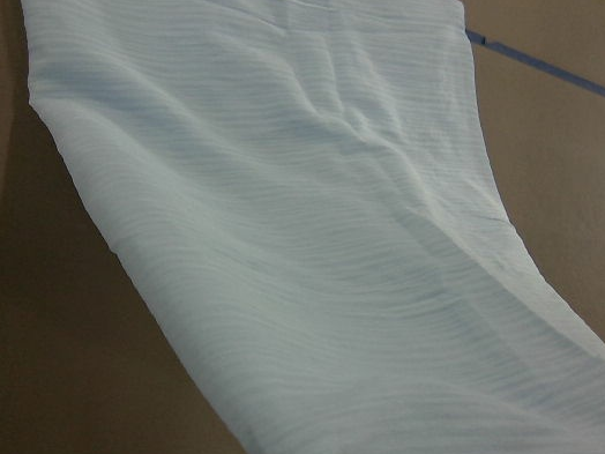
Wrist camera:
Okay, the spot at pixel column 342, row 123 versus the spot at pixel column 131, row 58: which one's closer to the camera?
spot at pixel column 131, row 58
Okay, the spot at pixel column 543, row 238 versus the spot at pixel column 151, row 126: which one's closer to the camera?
spot at pixel column 151, row 126
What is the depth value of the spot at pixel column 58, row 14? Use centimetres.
33.6
